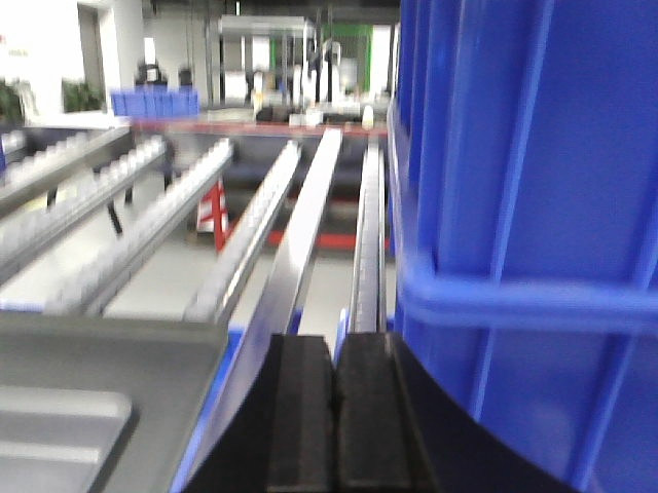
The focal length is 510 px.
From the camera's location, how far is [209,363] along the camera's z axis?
431 millimetres

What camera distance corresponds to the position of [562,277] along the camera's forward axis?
0.790 ft

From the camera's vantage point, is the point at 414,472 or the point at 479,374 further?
the point at 479,374

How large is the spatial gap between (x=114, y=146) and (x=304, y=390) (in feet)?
4.245

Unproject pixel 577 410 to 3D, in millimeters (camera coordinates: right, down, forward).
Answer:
(129, 94, 265)

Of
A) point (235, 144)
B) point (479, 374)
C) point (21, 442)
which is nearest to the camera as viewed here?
point (479, 374)

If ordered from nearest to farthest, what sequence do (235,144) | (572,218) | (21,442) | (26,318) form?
1. (572,218)
2. (21,442)
3. (26,318)
4. (235,144)

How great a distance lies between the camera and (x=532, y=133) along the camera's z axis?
218 mm

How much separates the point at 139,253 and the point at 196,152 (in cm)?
62.7

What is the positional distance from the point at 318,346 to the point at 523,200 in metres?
0.159

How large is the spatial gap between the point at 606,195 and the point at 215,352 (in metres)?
0.335

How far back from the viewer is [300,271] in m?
0.530

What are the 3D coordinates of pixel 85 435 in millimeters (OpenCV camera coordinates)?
(-169, 144, 358)

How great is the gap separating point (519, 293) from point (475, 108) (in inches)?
3.42

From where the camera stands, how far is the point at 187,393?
0.396 meters

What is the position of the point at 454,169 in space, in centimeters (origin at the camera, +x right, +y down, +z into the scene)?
(5.8, -2.7, 23.2)

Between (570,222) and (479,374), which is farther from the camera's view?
(479,374)

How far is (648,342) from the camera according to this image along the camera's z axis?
24.6cm

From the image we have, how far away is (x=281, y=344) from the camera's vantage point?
0.106 meters

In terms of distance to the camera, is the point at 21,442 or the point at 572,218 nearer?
the point at 572,218

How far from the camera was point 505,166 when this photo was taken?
8.90 inches

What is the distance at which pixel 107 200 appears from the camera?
36.16 inches

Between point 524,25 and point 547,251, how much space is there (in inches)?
3.93
